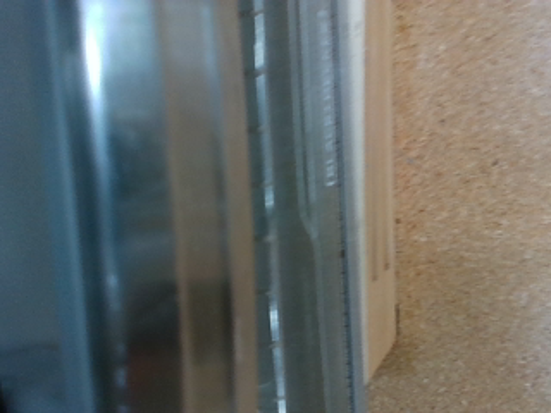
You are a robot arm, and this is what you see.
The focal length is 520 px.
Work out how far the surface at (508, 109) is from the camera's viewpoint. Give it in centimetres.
26.3 cm

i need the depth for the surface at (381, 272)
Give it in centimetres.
26.6 cm

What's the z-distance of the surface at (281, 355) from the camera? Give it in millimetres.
189 mm

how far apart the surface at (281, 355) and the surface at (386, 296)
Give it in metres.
0.103 m

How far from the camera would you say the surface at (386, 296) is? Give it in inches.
10.9 in

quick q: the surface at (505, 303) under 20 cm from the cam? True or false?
False

